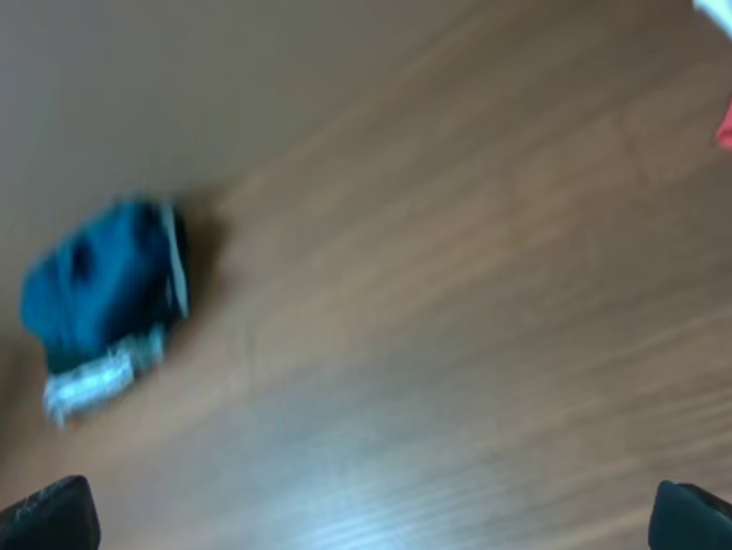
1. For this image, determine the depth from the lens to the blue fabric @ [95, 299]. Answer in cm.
around 73.1 centimeters
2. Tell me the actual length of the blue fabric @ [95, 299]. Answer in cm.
around 24.6 centimeters
